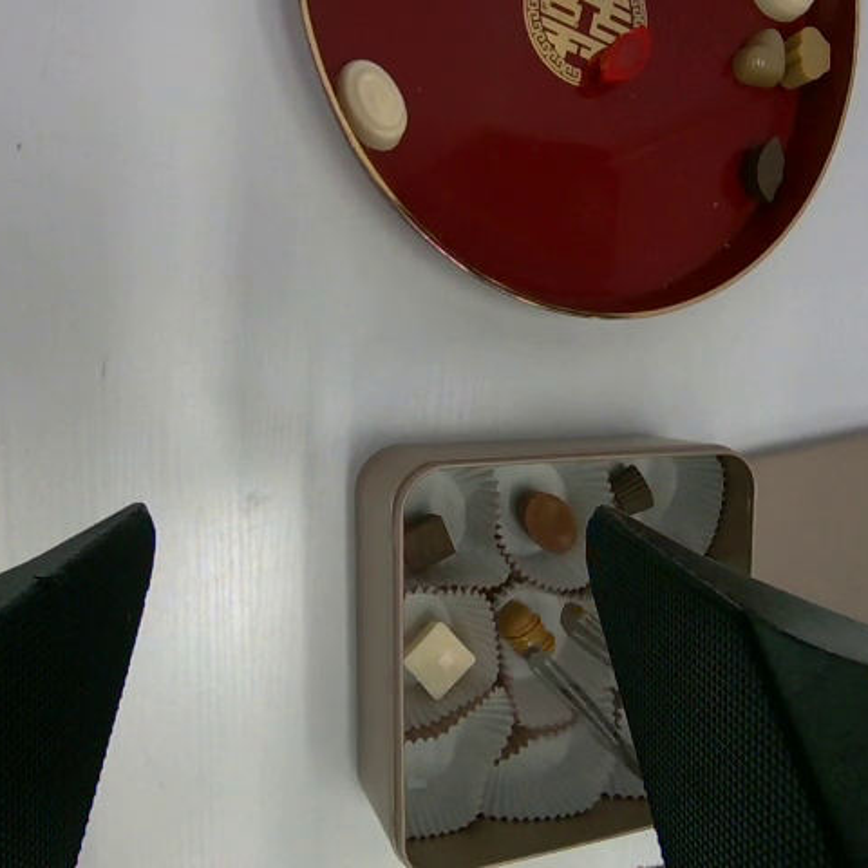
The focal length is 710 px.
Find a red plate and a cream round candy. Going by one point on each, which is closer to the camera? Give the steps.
Red plate: at (594, 199), depth: about 35.4 cm
Cream round candy: at (373, 103), depth: about 30.5 cm
Depths: 30.5 < 35.4
Closer: cream round candy
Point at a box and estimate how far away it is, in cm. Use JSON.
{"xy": [843, 507], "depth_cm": 42.9}
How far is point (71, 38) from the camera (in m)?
0.279
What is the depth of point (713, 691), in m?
0.095
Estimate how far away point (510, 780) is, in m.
0.348
